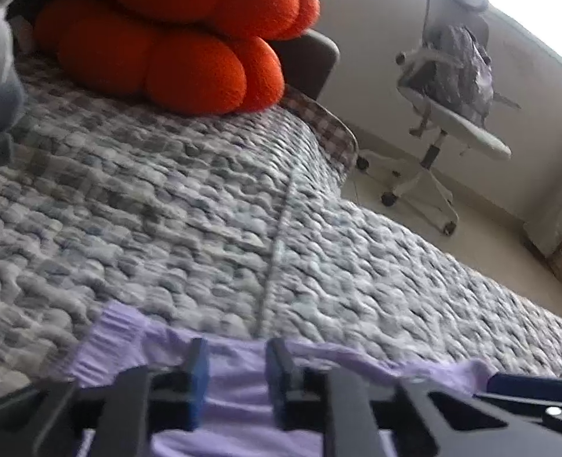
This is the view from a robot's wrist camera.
Which is at a greater distance from the camera, point (x=126, y=255) or point (x=343, y=114)? -> point (x=343, y=114)
Checking: how far is point (x=118, y=208) from my camera right now? A rough figure will do. -> 32 cm
Between point (x=40, y=435) and point (x=408, y=315), how much farther out is the latter? A rough figure will do. -> 26 cm
Depth of point (x=402, y=201) from the viewer? A rough figure will do. -> 193 cm
